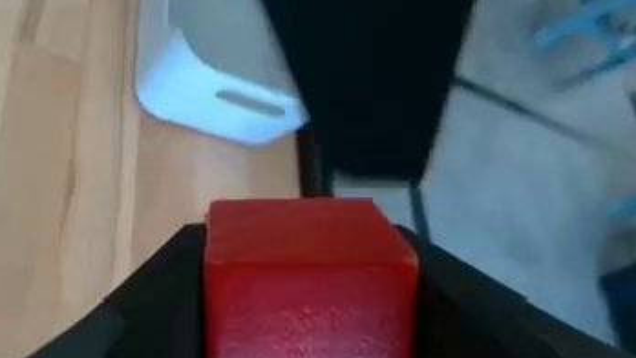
Operator: Please tell me the depth of the spot at (137, 172) as seen from the camera. Report lengths in mm. Answer in JSON.
Robot: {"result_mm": 395}
Operator: What's the depth to the spot at (450, 327) (mm)? Answer in JSON.
Robot: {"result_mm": 78}
Operator: what is distance of the spot at (518, 123) to the camera
Report lengths in mm. Answer in JSON.
Robot: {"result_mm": 2703}
Operator: Can you tell how far the spot at (328, 30) is from the camera (mm)? Answer in JSON.
Robot: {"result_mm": 69}
Operator: Between the spot at (593, 287) and the spot at (518, 123), what's the distance (mm)? Answer in JSON.
Robot: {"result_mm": 727}
